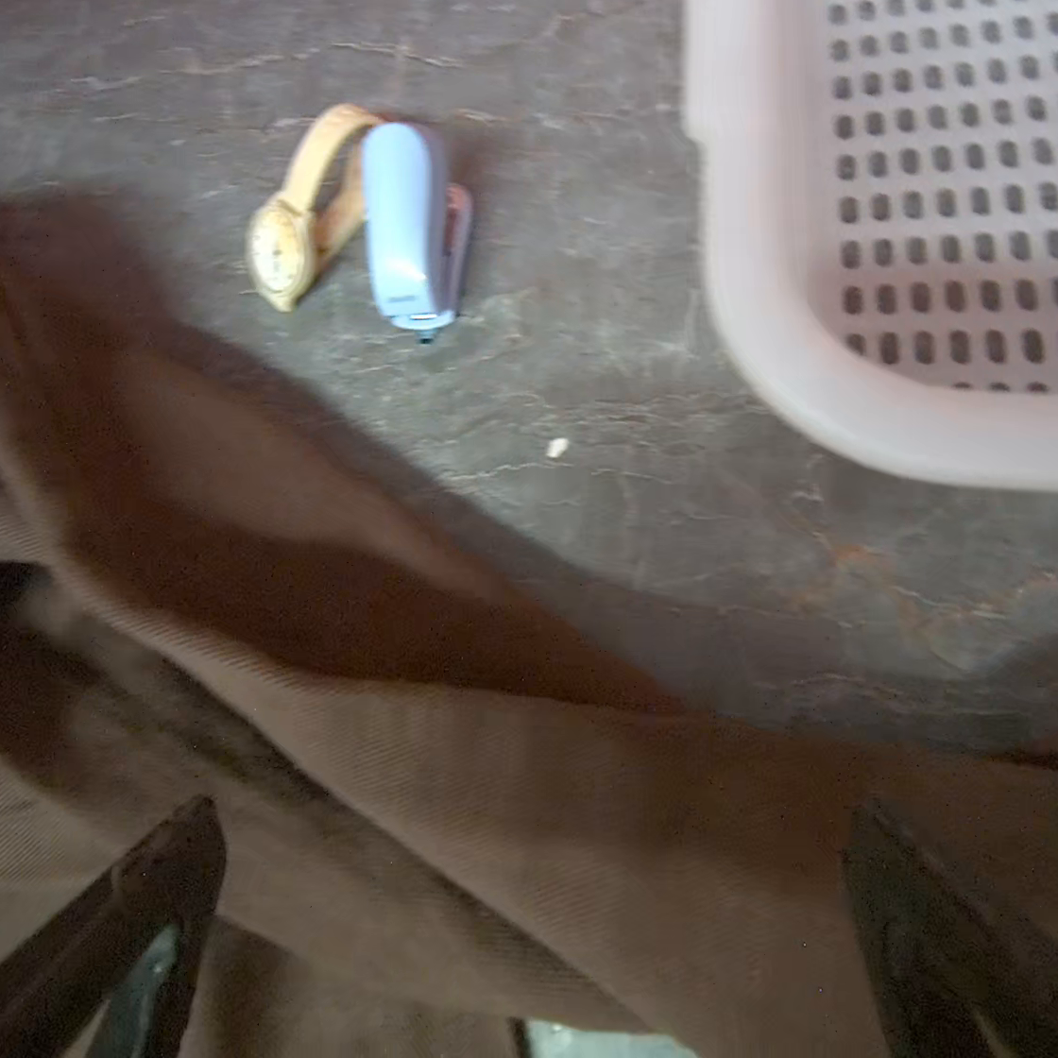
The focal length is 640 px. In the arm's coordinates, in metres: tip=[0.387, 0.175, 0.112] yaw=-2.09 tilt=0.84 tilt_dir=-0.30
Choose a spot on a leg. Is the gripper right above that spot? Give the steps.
Leg: at (512, 709)
Spot straight below the gripper: (574, 798)
Gap right in the image ~ -0.014 m
Gap up in the image ~ 0.018 m
Image right, in the arm's axes = (cos(yaw), sin(yaw)) = (cos(-2.09), sin(-2.09)) = (-0.496, -0.868)
Image up, in the arm's axes = (-sin(yaw), cos(yaw)) = (0.868, -0.496)
Move = gap right * image right + gap up * image up = -0.014 * (-0.496, -0.868) + 0.018 * (0.868, -0.496) = (0.023, 0.003) m
Target = tip + move = (0.387, 0.175) + (0.023, 0.003) = (0.410, 0.178) m
Length of the move = sqrt(0.023**2 + 0.003**2) = 0.023 m
Lined up (within 0.02 m)? 0.023 >= 0.02, so no
